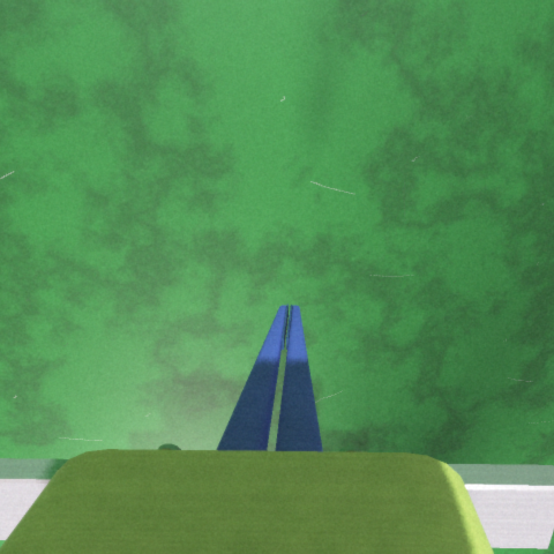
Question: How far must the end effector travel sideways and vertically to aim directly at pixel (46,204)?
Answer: 3.8 in left, 1.7 in up

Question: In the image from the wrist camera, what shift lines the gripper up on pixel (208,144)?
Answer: 1.3 in left, 2.6 in up

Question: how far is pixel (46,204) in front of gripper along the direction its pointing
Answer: ~0.2 in

